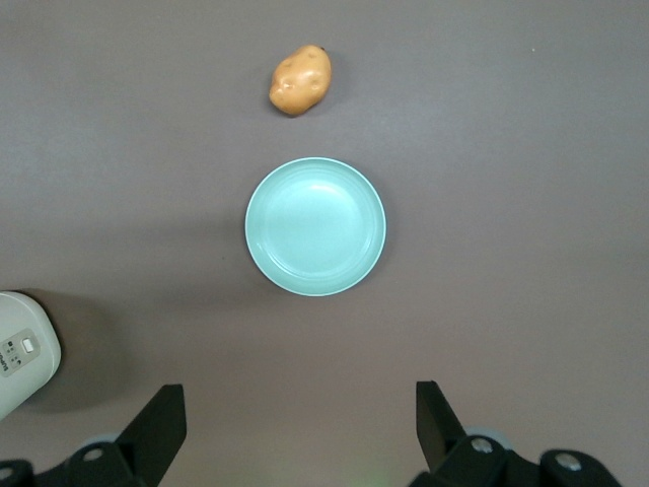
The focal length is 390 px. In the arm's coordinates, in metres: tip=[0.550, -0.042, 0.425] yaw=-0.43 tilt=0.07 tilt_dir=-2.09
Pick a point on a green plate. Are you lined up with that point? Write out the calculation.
Green plate: at (315, 226)
Spot straight below the gripper: (325, 223)
Error right in the picture ≈ -0.014 m
Error up in the picture ≈ -0.004 m
Picture right, in the arm's axes = (cos(yaw), sin(yaw)) = (cos(-0.43), sin(-0.43)) = (0.909, -0.417)
Picture up, in the arm's axes = (-sin(yaw), cos(yaw)) = (0.417, 0.909)
Move = error right * picture right + error up * picture up = -0.014 * (0.909, -0.417) + (-0.004) * (0.417, 0.909) = (-0.014, 0.002) m
New position = tip + move = (0.550, -0.042) + (-0.014, 0.002) = (0.536, -0.040) m
Distance to move = sqrt((-0.014)^2 + 0.002^2) = 0.014 m
Lined up (within 0.02 m)? 0.014 < 0.02, so yes
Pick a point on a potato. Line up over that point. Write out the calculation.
Potato: at (301, 80)
Spot straight below the gripper: (325, 223)
Error right in the picture ≈ -0.024 m
Error up in the picture ≈ 0.189 m
Picture right, in the arm's axes = (cos(yaw), sin(yaw)) = (cos(-0.43), sin(-0.43)) = (0.909, -0.417)
Picture up, in the arm's axes = (-sin(yaw), cos(yaw)) = (0.417, 0.909)
Move = error right * picture right + error up * picture up = -0.024 * (0.909, -0.417) + 0.189 * (0.417, 0.909) = (0.057, 0.182) m
New position = tip + move = (0.550, -0.042) + (0.057, 0.182) = (0.607, 0.140) m
Distance to move = sqrt(0.057^2 + 0.182^2) = 0.191 m
Lined up before moving (within 0.02 m)? 0.191 >= 0.02, so no
